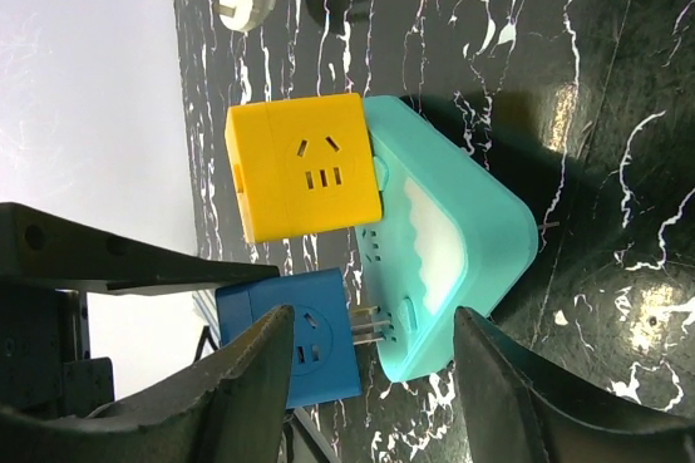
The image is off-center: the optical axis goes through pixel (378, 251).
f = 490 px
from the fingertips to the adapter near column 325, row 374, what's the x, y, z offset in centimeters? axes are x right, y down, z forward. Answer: (-2.2, 3.6, 7.1)
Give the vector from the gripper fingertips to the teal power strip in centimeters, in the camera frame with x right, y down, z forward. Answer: (2.8, -2.2, 2.4)
